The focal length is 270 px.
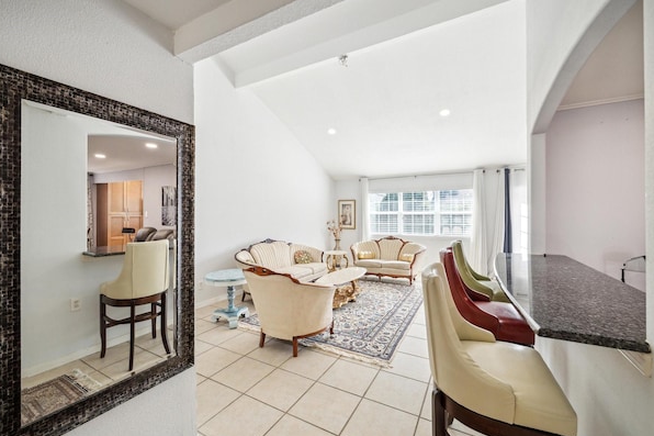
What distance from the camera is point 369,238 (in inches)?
283

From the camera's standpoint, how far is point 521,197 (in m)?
5.62

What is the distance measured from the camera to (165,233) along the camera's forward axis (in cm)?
136

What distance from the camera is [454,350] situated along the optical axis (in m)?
1.10

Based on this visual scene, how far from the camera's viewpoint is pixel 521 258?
8.14 ft

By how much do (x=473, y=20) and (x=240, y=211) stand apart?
4156 millimetres

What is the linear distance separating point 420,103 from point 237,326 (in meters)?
4.35

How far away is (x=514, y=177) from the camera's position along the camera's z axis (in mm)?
5678

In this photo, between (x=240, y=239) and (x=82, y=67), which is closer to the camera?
(x=82, y=67)

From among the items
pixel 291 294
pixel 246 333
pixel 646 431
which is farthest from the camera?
pixel 246 333

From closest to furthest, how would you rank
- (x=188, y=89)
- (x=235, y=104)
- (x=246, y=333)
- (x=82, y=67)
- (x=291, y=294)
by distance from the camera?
(x=82, y=67), (x=188, y=89), (x=291, y=294), (x=246, y=333), (x=235, y=104)

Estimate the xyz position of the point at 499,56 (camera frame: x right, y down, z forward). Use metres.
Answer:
(2.22, -2.07, 3.46)

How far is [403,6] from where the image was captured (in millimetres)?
2621

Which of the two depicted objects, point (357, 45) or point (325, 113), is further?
point (325, 113)

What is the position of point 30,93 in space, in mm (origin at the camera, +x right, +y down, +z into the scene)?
(-998, -416, 881)

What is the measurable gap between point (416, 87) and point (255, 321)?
4155mm

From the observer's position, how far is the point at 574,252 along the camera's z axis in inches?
96.5

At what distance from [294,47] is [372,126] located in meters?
2.27

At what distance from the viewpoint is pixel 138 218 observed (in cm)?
128

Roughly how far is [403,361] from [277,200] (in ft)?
13.0

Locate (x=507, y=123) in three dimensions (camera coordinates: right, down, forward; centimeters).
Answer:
(304, -159, 455)

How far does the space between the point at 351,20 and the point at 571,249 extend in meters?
3.11
